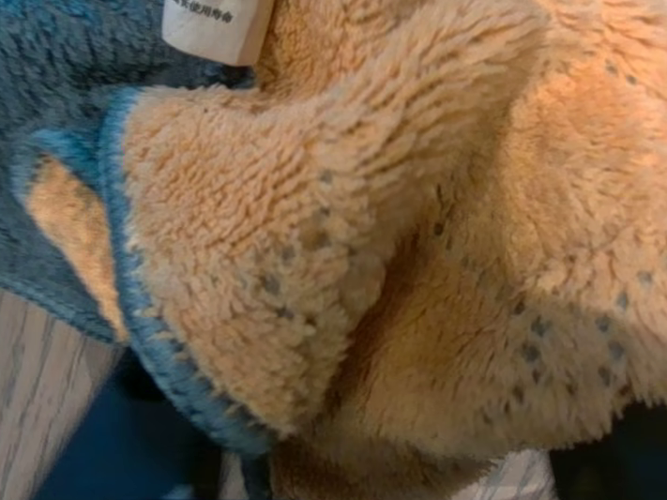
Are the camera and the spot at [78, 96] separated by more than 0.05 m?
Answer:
Yes.
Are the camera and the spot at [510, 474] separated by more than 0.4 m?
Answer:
No.
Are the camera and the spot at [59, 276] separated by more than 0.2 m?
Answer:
No.
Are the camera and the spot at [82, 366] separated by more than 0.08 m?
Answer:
Yes.
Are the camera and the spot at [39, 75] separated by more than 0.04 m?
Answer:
Yes.
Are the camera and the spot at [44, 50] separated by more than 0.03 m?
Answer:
Yes.
